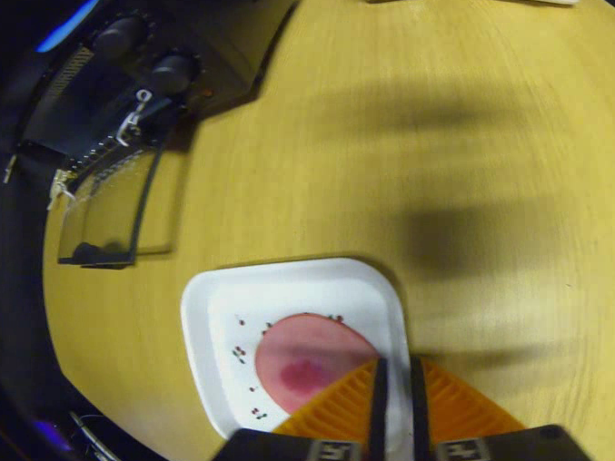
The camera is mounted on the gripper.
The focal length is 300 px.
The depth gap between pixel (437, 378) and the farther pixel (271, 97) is 11.7 cm.
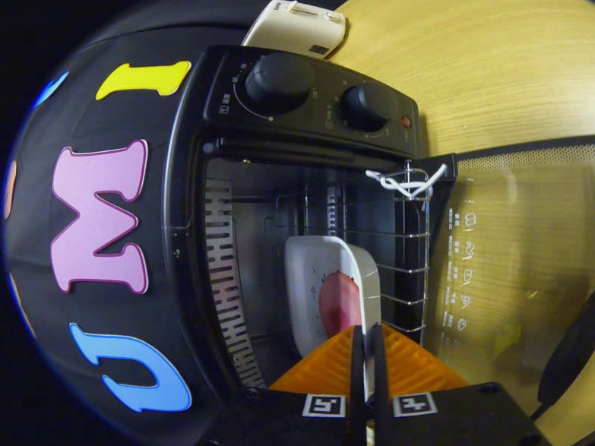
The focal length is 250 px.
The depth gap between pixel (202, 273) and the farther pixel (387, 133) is 4.0 cm.
